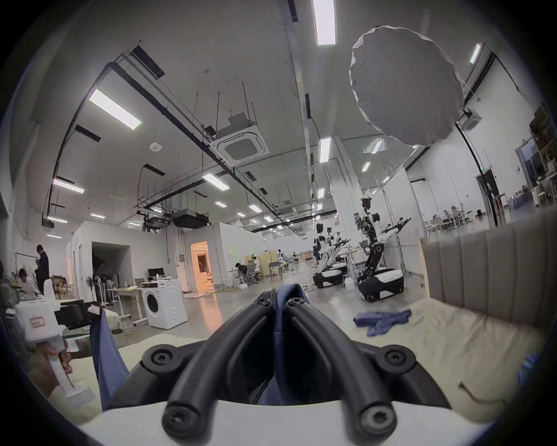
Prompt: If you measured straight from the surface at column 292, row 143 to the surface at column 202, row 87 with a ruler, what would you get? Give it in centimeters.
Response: about 418.0 centimeters

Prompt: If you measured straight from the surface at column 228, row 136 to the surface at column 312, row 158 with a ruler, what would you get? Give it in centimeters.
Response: about 501.9 centimeters

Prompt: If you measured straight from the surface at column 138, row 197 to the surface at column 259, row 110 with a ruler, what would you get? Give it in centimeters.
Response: about 757.0 centimeters

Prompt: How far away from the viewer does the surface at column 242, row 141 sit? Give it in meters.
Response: about 3.104 meters

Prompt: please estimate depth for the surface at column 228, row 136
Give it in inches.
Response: about 113.0 inches

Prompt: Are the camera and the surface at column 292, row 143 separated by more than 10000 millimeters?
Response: no

